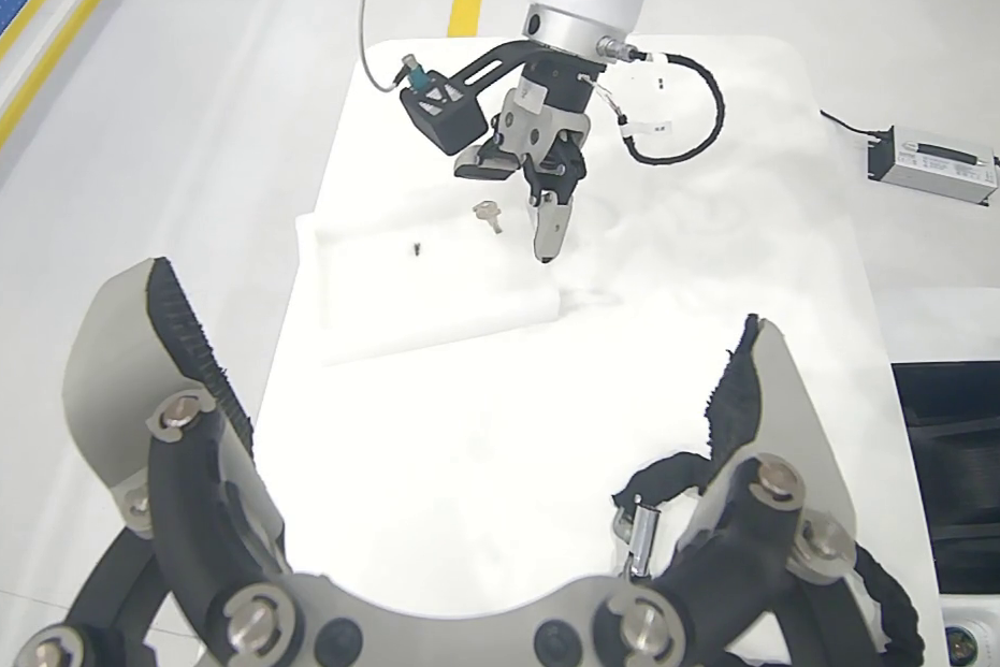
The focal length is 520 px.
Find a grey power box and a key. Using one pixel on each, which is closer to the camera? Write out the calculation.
Grey power box: pixel (936, 173), depth ≈ 118.7 cm
Key: pixel (488, 212), depth ≈ 56.7 cm
Depths: 56.7 < 118.7
Answer: key
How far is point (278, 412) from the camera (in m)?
0.49
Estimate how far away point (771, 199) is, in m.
0.56
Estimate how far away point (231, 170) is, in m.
1.54
